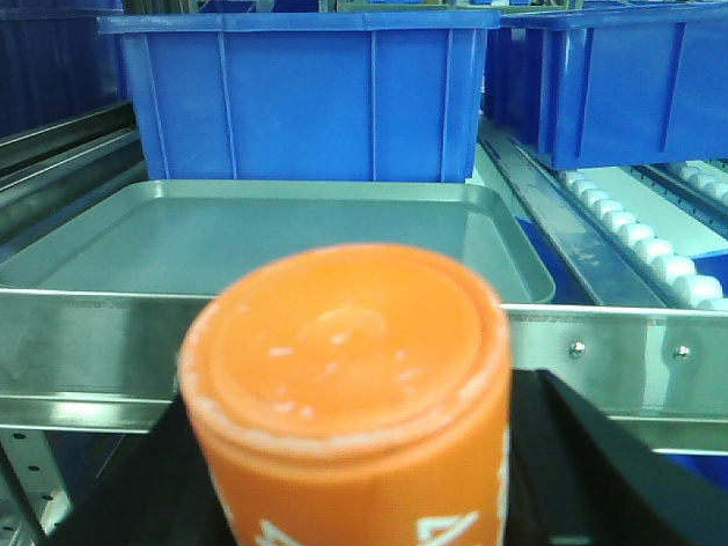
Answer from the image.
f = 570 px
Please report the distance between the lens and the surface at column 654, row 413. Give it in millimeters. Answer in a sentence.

The distance from the camera to the surface at column 654, row 413 is 320 millimeters.

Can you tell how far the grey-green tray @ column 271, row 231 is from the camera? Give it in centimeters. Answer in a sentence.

The distance from the camera to the grey-green tray @ column 271, row 231 is 48.3 centimeters.

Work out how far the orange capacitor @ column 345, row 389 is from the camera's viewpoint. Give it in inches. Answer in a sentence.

The camera is separated from the orange capacitor @ column 345, row 389 by 2.9 inches.

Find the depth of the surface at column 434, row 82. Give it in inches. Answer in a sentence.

Seen from the camera, the surface at column 434, row 82 lies at a depth of 20.8 inches.

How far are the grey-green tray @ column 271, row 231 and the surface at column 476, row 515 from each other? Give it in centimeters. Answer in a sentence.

The grey-green tray @ column 271, row 231 and the surface at column 476, row 515 are 42.2 centimeters apart.

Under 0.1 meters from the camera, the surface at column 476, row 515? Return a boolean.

True

